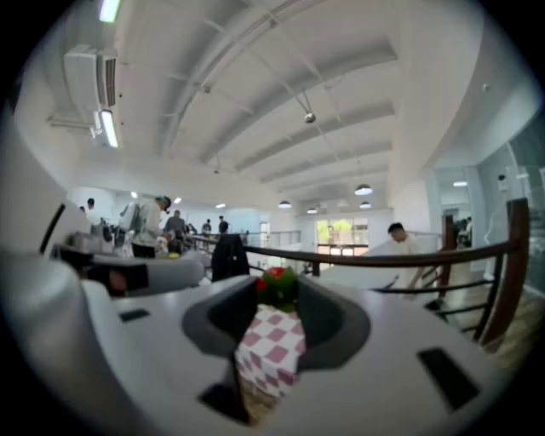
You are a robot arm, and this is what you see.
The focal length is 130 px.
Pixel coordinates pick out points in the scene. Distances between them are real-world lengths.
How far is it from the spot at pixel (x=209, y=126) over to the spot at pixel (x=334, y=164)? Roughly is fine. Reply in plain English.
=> Around 13 feet, point to point.
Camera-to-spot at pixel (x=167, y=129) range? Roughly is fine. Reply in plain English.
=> It's 7 feet away.
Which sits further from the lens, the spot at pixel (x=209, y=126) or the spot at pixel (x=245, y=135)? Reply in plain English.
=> The spot at pixel (x=245, y=135) is farther.
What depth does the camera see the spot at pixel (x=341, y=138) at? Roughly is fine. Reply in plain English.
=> Roughly 10 feet.
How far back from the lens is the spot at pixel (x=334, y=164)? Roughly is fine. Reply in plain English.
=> Looks like 13 feet.
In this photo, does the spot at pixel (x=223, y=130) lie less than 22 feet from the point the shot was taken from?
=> yes
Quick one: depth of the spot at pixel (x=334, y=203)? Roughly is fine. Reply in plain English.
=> 19 feet.
